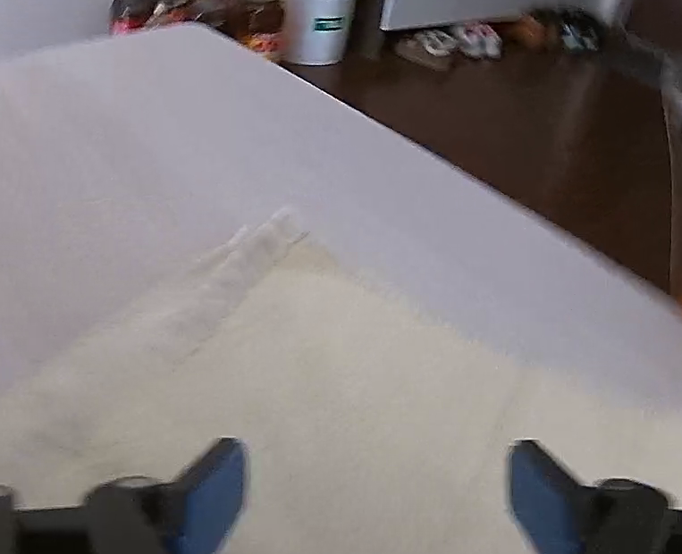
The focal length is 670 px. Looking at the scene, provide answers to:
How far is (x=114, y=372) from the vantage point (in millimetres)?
274

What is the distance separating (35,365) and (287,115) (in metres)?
0.279

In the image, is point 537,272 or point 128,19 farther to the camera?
point 128,19

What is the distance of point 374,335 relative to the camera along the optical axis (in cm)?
31.5

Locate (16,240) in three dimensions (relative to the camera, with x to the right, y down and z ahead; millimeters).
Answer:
(-177, -21, 331)

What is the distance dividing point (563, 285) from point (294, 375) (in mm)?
172

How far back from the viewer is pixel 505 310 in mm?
344

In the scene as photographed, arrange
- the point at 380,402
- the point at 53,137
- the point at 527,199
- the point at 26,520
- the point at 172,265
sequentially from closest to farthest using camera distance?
the point at 26,520 → the point at 380,402 → the point at 172,265 → the point at 53,137 → the point at 527,199

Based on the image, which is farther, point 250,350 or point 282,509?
point 250,350

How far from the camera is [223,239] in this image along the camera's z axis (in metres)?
0.357

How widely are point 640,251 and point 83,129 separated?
60.80 inches

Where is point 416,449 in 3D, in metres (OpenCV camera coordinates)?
(0.030, 0.071, 0.265)

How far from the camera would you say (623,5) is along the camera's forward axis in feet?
10.006

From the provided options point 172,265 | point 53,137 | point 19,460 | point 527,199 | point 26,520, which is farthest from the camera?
point 527,199

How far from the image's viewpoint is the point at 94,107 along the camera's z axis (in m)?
0.454

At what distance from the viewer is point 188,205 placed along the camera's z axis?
0.376 m

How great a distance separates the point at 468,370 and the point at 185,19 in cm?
176.6

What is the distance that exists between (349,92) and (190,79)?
5.274 ft

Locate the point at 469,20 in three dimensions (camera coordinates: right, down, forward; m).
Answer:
(0.503, -1.028, 2.479)

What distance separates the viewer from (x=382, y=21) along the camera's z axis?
218.6 cm

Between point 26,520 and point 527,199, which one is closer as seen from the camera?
point 26,520

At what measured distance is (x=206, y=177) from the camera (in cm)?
40.0

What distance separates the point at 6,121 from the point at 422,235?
306mm
